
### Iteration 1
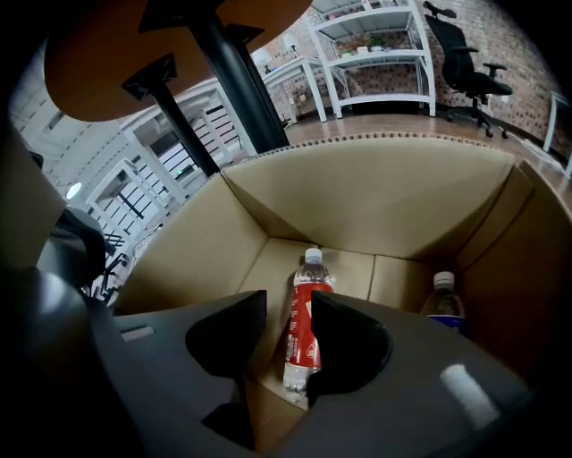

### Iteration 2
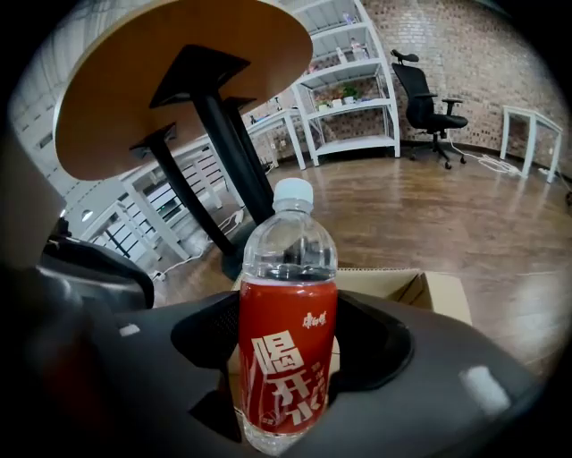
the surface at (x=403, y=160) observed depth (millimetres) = 1033
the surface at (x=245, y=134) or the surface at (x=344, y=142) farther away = surface at (x=344, y=142)
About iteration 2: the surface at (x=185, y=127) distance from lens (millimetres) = 450
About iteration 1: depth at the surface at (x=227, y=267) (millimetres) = 254
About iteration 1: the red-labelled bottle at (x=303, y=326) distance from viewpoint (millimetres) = 144
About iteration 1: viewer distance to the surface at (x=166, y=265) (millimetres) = 158
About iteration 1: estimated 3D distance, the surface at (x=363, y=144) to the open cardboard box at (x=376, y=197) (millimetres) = 63
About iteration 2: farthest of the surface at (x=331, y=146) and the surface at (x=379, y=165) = surface at (x=331, y=146)
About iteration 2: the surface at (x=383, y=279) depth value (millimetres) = 227
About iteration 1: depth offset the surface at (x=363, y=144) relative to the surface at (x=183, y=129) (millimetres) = -314
